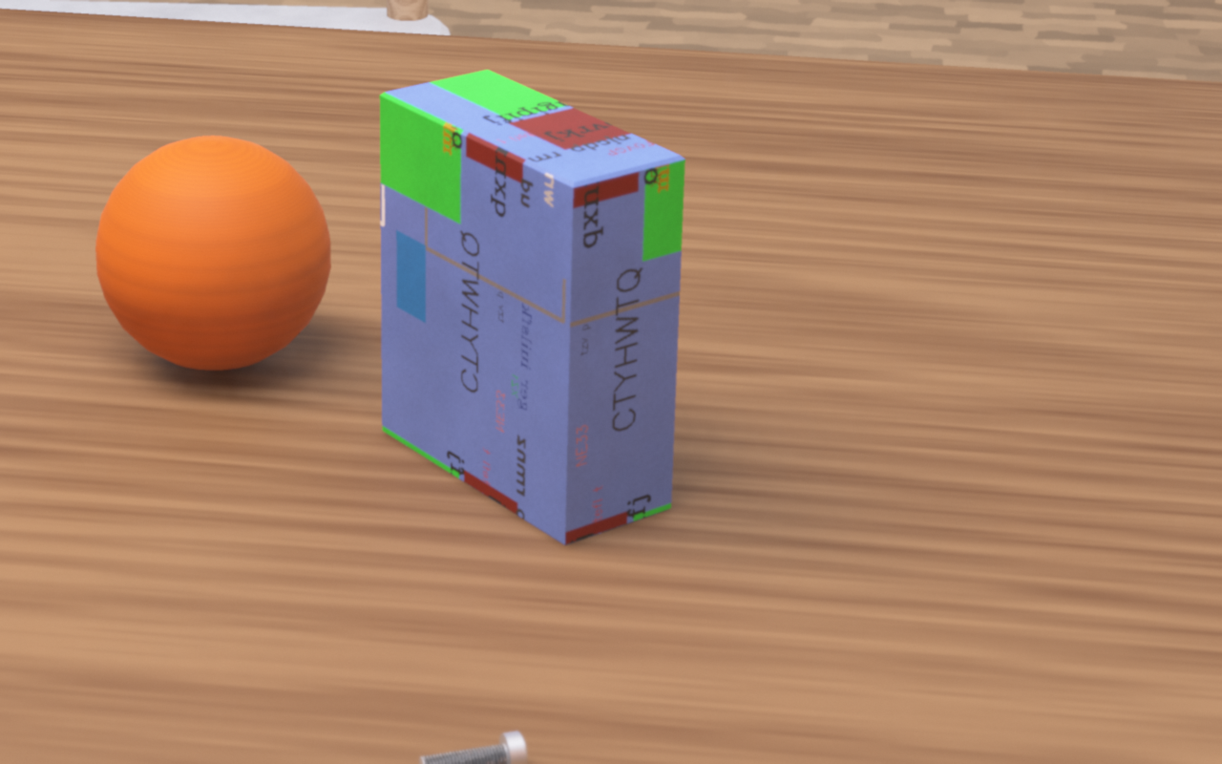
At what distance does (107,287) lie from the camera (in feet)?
2.197

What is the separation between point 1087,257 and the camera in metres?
0.772

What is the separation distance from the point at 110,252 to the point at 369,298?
88mm

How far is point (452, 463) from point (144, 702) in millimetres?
115

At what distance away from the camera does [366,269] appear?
750 mm

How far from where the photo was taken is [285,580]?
23.37 inches

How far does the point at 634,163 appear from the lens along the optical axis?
1.925ft

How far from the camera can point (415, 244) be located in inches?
24.71

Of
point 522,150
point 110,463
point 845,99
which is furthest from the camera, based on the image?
point 845,99

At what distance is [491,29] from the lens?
3392 millimetres

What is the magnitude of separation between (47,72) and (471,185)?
328 millimetres

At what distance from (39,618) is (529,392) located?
4.48 inches

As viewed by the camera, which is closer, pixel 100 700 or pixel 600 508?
pixel 100 700

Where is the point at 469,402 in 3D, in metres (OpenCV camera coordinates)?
(-0.032, 0.005, 0.626)

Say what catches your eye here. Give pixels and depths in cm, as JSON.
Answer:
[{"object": "ball", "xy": [213, 253], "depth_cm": 65.5}]

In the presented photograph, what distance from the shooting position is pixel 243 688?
1.815 ft

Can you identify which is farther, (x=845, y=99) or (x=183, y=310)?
(x=845, y=99)

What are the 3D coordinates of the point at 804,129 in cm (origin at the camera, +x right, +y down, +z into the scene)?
(5.9, -7.7, 86.2)
